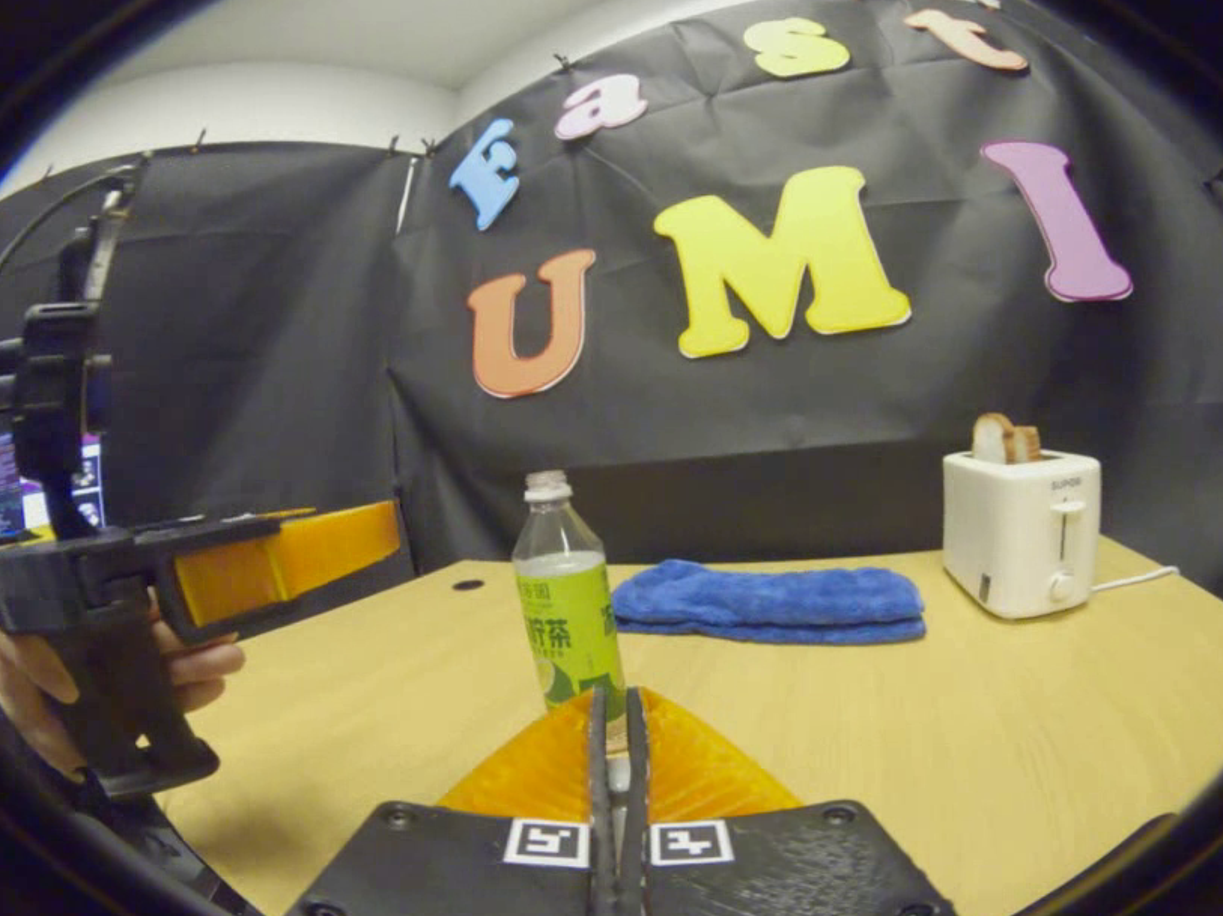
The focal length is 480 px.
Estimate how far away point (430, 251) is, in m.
1.038
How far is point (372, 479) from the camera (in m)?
1.040
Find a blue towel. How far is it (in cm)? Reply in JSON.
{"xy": [820, 605], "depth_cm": 40.9}
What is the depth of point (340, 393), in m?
1.001
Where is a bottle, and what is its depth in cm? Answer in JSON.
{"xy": [560, 567], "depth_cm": 27.8}
